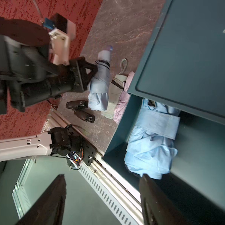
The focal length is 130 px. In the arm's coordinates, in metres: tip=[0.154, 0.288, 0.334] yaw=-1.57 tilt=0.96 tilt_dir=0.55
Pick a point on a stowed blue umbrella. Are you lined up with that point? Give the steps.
Stowed blue umbrella: pixel (150, 148)
Spot straight below the gripper: (150, 168)
Gap right in the image ≈ 0.005 m
Gap up in the image ≈ 0.026 m
Image right, in the arm's axes = (cos(yaw), sin(yaw)) = (cos(-1.57), sin(-1.57)) = (0.001, -1.000)
Image up, in the arm's axes = (-sin(yaw), cos(yaw)) = (1.000, 0.001)
Move = gap right × image right + gap up × image up = 0.005 × (0.001, -1.000) + 0.026 × (1.000, 0.001) = (0.026, -0.005) m
New position = tip + move = (0.154, 0.288) + (0.026, -0.005) = (0.180, 0.283) m
Length of the move = √(0.026² + (-0.005)²) = 0.026 m
Lined up (within 0.02 m)? 0.026 ≥ 0.02, so no
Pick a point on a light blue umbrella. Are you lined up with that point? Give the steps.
Light blue umbrella: pixel (99, 85)
Spot straight below the gripper: (150, 168)
Gap right in the image ≈ -0.121 m
Gap up in the image ≈ 0.178 m
Image right, in the arm's axes = (cos(yaw), sin(yaw)) = (cos(-1.57), sin(-1.57)) = (0.001, -1.000)
Image up, in the arm's axes = (-sin(yaw), cos(yaw)) = (1.000, 0.001)
Move = gap right × image right + gap up × image up = -0.121 × (0.001, -1.000) + 0.178 × (1.000, 0.001) = (0.178, 0.121) m
New position = tip + move = (0.154, 0.288) + (0.178, 0.121) = (0.332, 0.409) m
Length of the move = √(0.178² + 0.121²) = 0.215 m
Lined up (within 0.02 m)? 0.215 ≥ 0.02, so no
